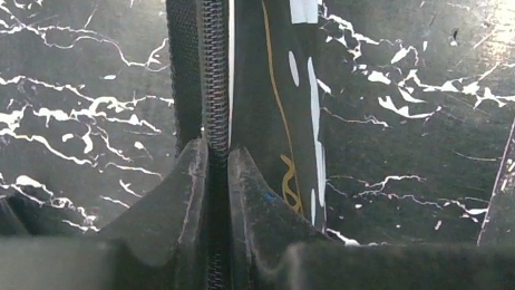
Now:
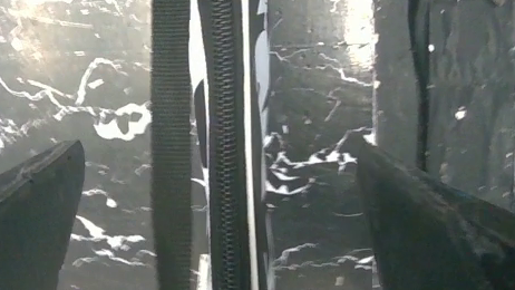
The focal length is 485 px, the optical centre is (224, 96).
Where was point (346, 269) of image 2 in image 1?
[449, 214]
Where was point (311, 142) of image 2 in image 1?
[451, 66]
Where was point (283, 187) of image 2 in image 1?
[405, 109]
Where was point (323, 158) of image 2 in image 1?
[460, 88]
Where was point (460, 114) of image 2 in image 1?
out of view
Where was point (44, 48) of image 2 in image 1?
out of view
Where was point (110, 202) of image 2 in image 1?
hidden
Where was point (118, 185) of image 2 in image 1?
hidden
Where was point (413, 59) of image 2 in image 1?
out of view
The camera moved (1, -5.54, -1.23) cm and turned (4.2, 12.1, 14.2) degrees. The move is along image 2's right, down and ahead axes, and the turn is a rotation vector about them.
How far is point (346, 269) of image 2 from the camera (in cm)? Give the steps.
Same point in image 1: (449, 214)
Lens distortion: small
With the camera's turn undone = (449, 214) rotated by (-4.2, -12.1, -14.2) degrees = (362, 198)
Parallax in y = 198 − 269 = -71 px
Pixels from centre = 198 − 96 = 102 px
Depth = (focal length × move down − pixels from centre × move ahead) ÷ parallax = (485 × (-5.54) − 102 × (-1.23)) ÷ (-71) = (-2686.9 − (-125.46)) ÷ (-71) = -2561.44 ÷ (-71) = 36.1 cm
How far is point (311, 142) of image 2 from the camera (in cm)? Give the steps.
Same point in image 1: (451, 66)
Lens distortion: small
With the camera's turn undone = (451, 66) rotated by (-4.2, -12.1, -14.2) degrees = (327, 64)
Parallax in y = 64 − 142 = -78 px
Pixels from centre = 64 − 96 = -32 px
Depth = (focal length × move down − pixels from centre × move ahead) ÷ parallax = (485 × (-5.54) − (-32) × (-1.23)) ÷ (-78) = (-2686.9 − 39.36) ÷ (-78) = -2726.26 ÷ (-78) = 35.0 cm
